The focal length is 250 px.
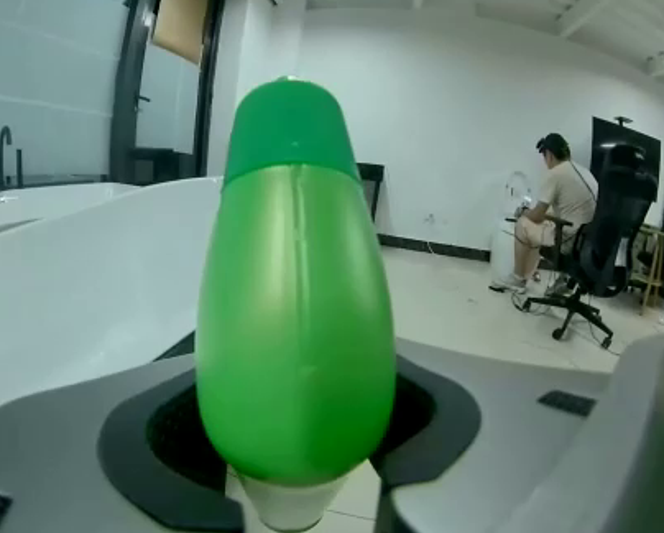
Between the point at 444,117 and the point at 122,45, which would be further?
the point at 444,117

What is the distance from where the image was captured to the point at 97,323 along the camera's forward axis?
21.00 inches

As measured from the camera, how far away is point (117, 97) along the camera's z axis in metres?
0.937

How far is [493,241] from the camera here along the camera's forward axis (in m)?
2.450

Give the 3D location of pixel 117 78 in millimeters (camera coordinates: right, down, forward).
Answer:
(-1311, -1121, 882)

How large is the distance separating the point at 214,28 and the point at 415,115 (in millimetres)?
2138

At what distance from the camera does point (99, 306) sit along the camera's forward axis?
53.7 centimetres

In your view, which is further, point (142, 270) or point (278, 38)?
point (278, 38)

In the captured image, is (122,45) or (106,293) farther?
(122,45)

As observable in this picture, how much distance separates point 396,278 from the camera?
1.912 meters

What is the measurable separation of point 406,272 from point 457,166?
1246 mm

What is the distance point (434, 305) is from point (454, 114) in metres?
1.894

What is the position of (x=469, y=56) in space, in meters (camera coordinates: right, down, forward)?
(1.522, -2.006, 1.861)

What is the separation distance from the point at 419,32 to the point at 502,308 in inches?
103.98

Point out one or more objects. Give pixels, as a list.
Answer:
- bottle (293, 321)
- seated person (564, 196)

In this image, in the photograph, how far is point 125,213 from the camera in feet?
1.970

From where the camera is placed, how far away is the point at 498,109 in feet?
6.634

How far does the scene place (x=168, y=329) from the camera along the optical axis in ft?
2.529
